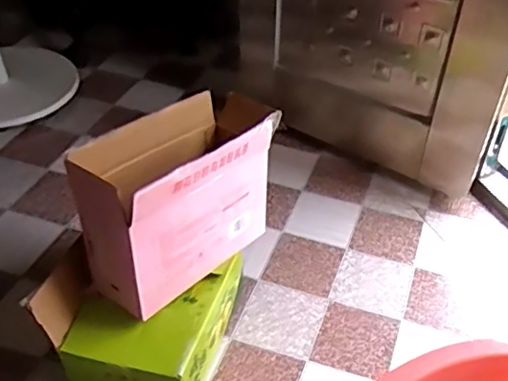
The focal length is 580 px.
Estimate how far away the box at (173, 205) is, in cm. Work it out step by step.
Opposite edges: (150, 114), (150, 318)
Physical span ~ 32.0 cm
Span in the image = 318 - 114 = 204 px
Depth = focal length * physical span / span in the image = 580 * 32.0 / 204 = 91.0 cm
